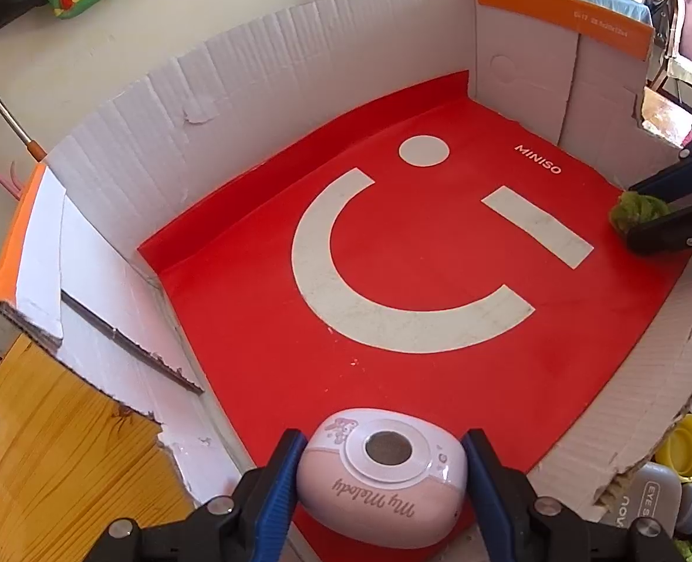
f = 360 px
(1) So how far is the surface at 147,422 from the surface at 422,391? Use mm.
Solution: 140
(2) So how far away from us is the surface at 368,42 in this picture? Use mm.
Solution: 185
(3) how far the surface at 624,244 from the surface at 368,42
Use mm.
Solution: 186
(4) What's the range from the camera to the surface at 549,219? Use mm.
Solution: 171
